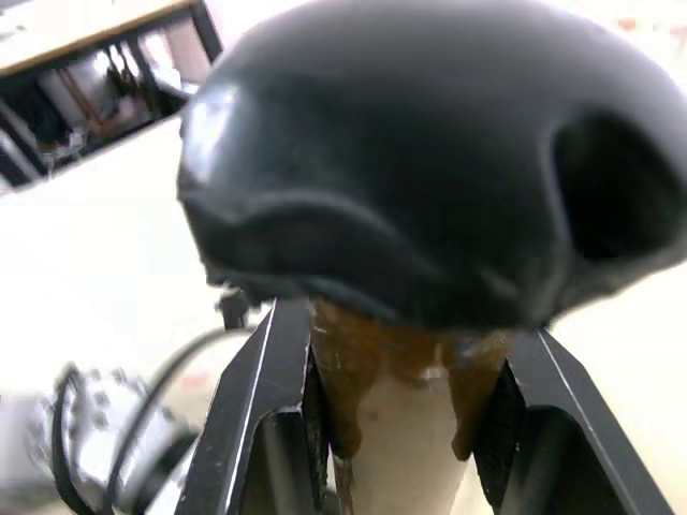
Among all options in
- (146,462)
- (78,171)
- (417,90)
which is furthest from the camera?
(78,171)

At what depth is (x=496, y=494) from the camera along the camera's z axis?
6.6 centimetres

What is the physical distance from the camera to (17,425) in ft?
0.707

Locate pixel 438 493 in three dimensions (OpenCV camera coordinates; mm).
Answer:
(18, 44, 77)

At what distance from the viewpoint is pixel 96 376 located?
238mm

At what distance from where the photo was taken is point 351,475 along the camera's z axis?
73 mm

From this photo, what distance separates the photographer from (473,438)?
69mm

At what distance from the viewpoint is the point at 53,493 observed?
0.721ft

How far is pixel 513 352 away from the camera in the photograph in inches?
2.56

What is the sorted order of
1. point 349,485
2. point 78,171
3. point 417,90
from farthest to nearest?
point 78,171
point 349,485
point 417,90

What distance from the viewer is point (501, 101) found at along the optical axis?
0.048 metres

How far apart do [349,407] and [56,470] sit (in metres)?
0.215

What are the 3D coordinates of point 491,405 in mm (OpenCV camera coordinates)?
(23, 24, 65)

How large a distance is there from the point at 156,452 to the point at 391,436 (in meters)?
0.203

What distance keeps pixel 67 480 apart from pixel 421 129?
0.803ft

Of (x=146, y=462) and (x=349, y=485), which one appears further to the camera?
(x=146, y=462)

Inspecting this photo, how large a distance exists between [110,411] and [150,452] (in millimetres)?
32

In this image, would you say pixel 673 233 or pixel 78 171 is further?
pixel 78 171

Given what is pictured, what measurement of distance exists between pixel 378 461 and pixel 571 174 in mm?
51

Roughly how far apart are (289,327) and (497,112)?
44 millimetres

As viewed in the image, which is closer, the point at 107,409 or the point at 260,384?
the point at 260,384

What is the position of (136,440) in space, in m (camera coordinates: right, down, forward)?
(-0.109, 0.097, 0.217)

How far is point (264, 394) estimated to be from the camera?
0.059m
